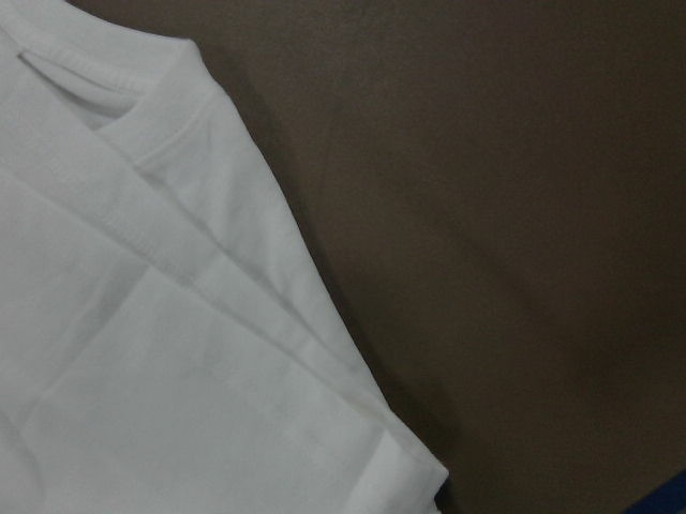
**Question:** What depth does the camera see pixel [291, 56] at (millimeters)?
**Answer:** Maybe 201 millimeters.

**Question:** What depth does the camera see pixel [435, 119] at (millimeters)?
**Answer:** Maybe 191 millimeters.

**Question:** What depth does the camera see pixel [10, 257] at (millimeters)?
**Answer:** Maybe 204 millimeters.

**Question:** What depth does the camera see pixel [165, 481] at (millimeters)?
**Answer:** Maybe 185 millimeters.

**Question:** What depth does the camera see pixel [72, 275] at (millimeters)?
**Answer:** Maybe 200 millimeters.

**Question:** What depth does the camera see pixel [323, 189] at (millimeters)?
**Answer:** Maybe 193 millimeters.

